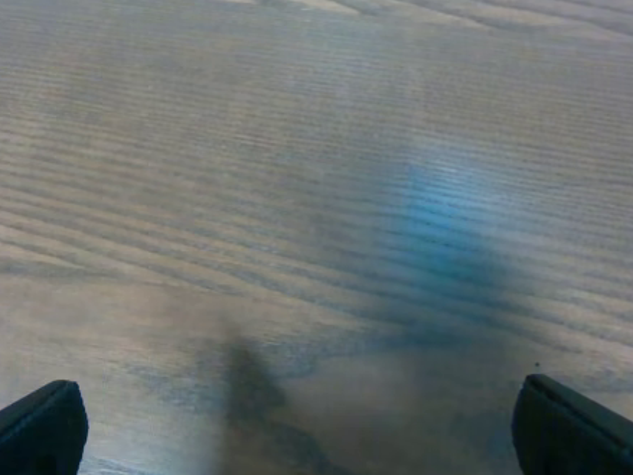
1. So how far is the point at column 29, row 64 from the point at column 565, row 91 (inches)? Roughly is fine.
11 in
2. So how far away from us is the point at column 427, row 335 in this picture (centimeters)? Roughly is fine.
18 cm
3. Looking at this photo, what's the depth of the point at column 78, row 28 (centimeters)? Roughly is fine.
26 cm
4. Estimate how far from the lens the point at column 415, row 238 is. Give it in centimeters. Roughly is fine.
20 cm
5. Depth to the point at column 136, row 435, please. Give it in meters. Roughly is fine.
0.16 m
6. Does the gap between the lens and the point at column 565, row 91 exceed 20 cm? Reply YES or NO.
YES
